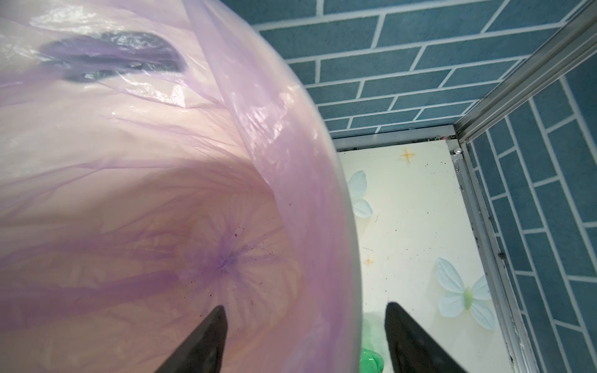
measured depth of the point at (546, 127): 30 centimeters.
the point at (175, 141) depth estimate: 21 centimeters.
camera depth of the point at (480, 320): 33 centimeters.
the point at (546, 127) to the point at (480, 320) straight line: 29 centimeters.
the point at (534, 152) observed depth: 32 centimeters.
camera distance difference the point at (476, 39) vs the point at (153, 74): 11 centimeters.
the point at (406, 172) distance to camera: 39 centimeters.
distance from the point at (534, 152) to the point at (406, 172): 18 centimeters.
